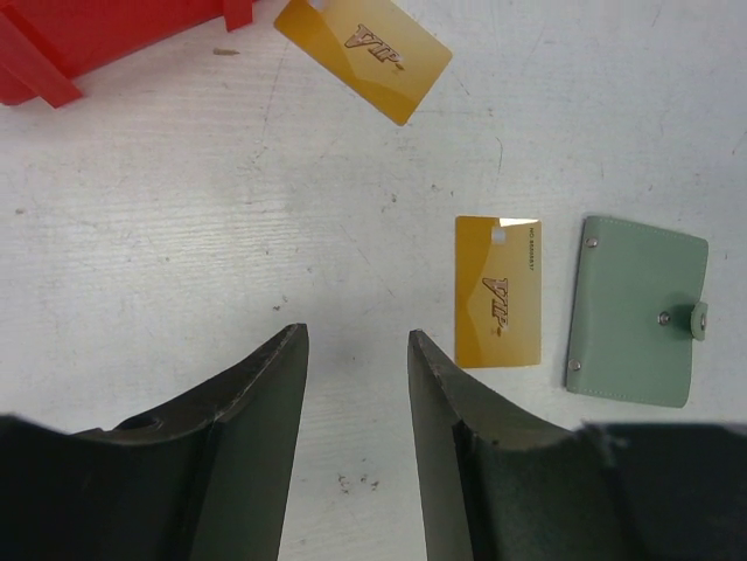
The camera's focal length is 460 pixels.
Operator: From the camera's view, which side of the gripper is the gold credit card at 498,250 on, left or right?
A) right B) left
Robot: A
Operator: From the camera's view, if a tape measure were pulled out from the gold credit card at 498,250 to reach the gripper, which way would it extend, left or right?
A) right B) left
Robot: B
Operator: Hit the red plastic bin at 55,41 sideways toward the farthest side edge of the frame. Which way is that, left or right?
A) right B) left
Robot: A
